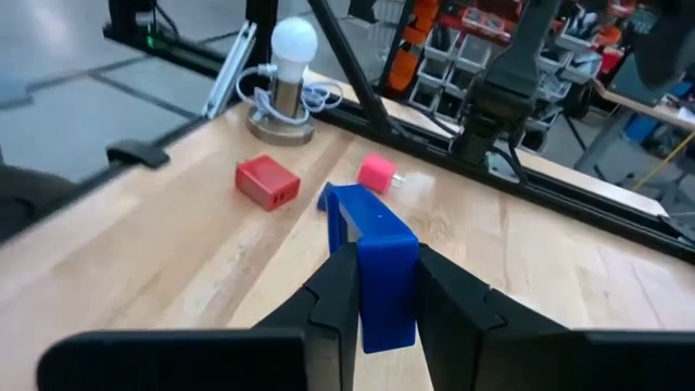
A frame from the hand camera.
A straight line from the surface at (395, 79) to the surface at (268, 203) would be 2.34 m long.
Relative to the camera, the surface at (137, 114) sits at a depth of 1.91 m.
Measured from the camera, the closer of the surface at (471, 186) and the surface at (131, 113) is the surface at (471, 186).
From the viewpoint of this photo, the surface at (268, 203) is 0.37 m away.
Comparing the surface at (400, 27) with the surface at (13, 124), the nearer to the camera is the surface at (13, 124).
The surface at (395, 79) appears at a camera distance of 2.51 m.
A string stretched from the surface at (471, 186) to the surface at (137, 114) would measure 1.99 m.
